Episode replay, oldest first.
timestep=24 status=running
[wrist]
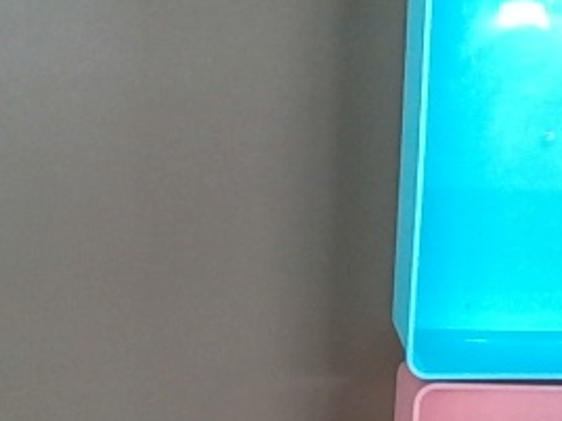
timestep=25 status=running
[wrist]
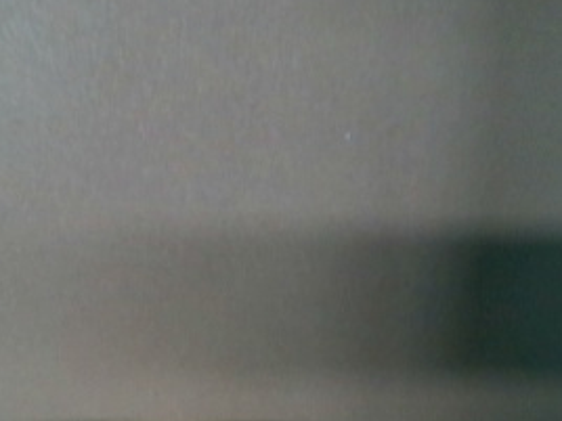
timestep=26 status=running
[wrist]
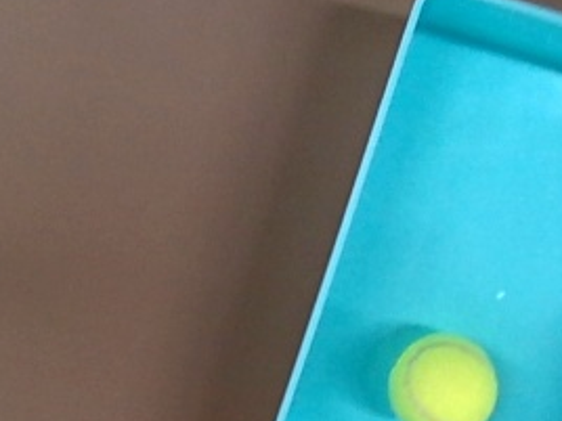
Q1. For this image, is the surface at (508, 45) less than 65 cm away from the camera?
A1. Yes

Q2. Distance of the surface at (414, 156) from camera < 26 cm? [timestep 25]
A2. Yes

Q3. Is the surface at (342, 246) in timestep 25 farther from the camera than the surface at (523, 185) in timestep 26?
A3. No

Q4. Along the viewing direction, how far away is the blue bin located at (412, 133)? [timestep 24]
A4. 57.0 cm

